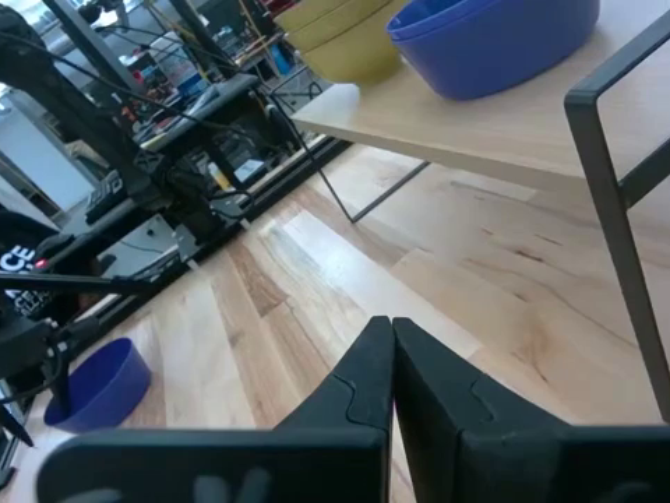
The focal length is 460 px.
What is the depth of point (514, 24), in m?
0.215
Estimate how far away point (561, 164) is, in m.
0.166
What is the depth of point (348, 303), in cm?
43.7
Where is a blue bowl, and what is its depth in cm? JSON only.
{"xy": [476, 44], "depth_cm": 22.3}
